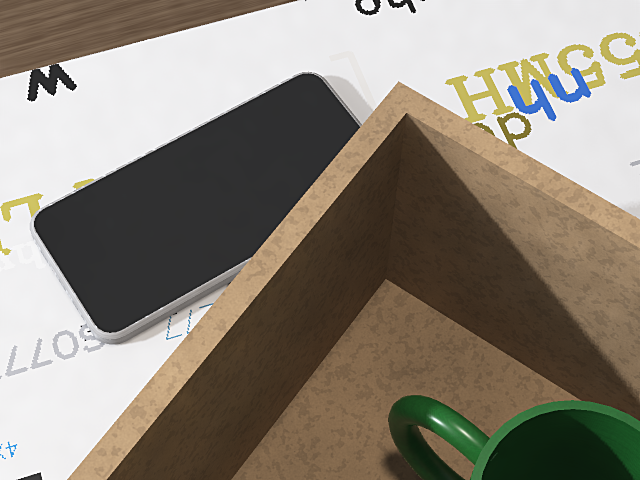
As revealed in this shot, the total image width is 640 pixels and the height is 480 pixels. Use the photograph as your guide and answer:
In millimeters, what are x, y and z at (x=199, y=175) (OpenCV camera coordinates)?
(-50, -27, 547)

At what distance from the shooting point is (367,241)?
475 millimetres

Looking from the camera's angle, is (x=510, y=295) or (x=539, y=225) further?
(x=510, y=295)

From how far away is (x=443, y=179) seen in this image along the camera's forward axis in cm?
44.6

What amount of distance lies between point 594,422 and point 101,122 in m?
0.26

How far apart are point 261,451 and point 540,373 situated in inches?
4.38

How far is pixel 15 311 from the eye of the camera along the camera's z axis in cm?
52.5

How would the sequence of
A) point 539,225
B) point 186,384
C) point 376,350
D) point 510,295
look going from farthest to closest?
point 376,350, point 510,295, point 539,225, point 186,384

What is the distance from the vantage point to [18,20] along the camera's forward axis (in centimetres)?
176.3

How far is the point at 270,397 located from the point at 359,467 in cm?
4.7

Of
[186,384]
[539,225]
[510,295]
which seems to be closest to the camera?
[186,384]

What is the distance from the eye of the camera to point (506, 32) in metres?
0.60

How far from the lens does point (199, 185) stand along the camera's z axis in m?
0.55

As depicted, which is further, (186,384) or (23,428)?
(23,428)

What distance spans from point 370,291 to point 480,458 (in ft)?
0.41

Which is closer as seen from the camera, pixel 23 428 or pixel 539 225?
pixel 539 225

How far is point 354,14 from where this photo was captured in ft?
1.97

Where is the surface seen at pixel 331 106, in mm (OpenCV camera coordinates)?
(5, -57, 565)

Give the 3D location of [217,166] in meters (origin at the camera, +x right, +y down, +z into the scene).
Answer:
(-0.042, -0.030, 0.550)

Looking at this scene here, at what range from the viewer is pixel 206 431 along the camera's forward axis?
42.8 cm

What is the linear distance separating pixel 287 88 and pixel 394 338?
0.12 m

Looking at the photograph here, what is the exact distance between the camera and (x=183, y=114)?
57.2cm

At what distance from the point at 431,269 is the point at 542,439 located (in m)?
0.09
